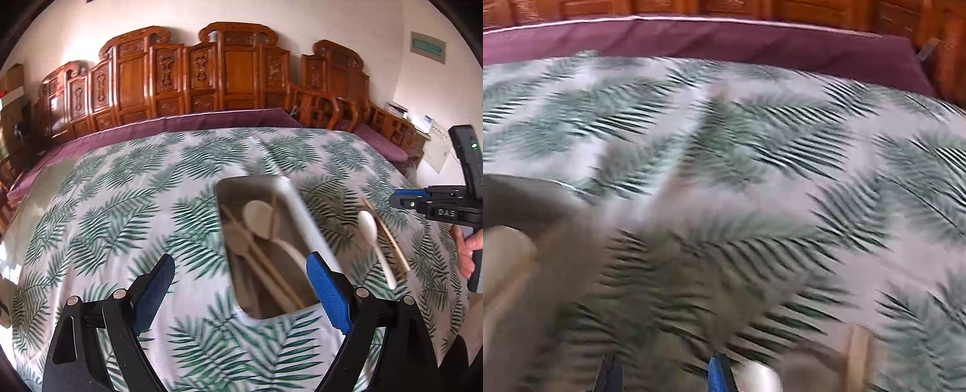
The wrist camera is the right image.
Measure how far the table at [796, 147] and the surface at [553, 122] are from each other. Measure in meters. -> I get 0.275 meters.
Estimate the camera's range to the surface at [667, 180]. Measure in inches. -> It's about 13.7 inches away.
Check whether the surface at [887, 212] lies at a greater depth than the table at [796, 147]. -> no
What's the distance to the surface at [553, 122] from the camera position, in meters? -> It's about 0.431 meters away.
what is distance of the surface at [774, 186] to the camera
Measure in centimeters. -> Depth: 34.4 centimeters.
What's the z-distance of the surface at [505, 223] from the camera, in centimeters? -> Roughly 29.0 centimeters from the viewpoint.
